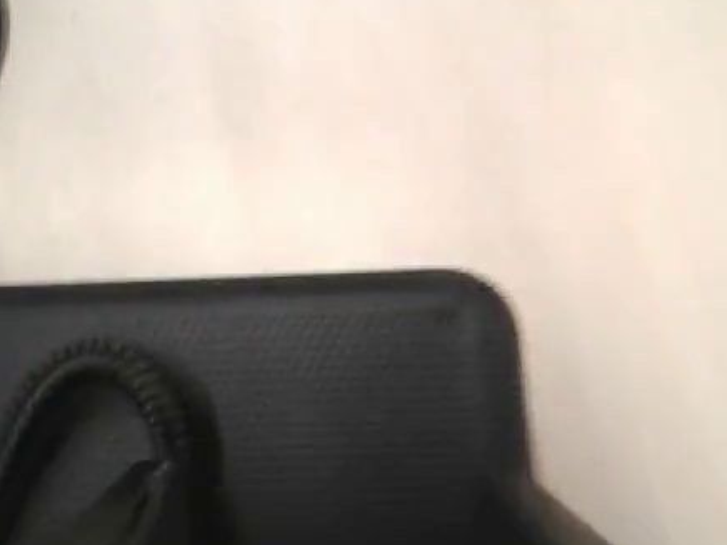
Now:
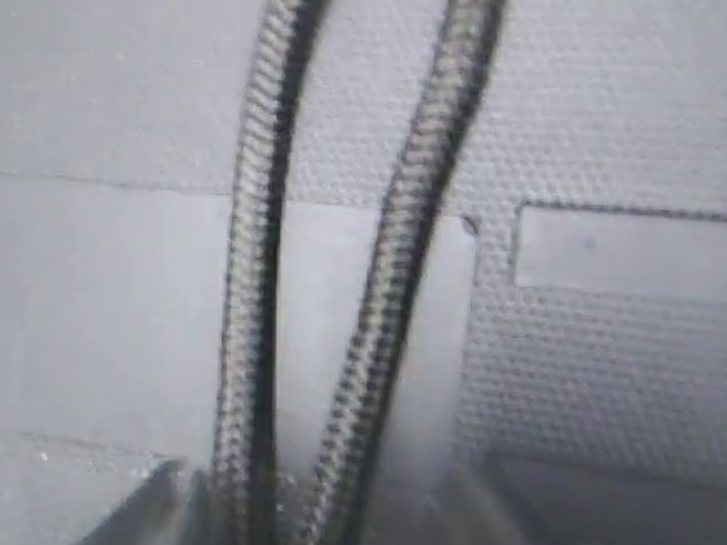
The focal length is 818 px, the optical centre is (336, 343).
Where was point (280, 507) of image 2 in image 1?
out of view
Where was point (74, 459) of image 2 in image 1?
out of view
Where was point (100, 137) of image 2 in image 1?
out of view
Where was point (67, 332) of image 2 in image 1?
out of view
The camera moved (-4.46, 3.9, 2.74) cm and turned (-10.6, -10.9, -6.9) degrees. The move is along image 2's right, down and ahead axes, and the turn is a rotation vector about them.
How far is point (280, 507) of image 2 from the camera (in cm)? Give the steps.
In image 1: out of view, so can't triangulate
Depth ~ 13.4 cm
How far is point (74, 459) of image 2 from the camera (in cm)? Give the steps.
In image 1: out of view, so can't triangulate
Depth ~ 14.6 cm
